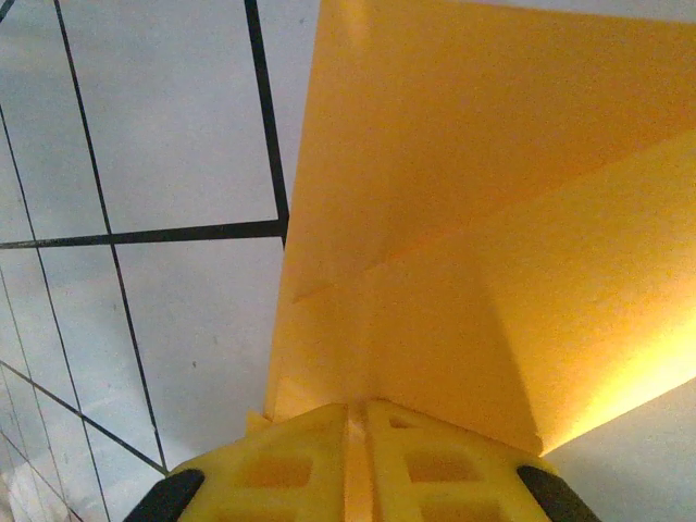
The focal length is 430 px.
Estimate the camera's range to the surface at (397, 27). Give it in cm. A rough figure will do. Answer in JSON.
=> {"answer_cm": 7}
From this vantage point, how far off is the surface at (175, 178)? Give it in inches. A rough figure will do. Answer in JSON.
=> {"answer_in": 5}
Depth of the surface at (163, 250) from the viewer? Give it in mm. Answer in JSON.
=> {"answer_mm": 138}
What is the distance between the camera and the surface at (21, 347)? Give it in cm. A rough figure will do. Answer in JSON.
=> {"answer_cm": 31}
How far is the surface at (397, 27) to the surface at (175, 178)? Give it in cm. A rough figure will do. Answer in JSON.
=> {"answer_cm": 8}
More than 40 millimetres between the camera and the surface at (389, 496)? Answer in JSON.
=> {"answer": true}
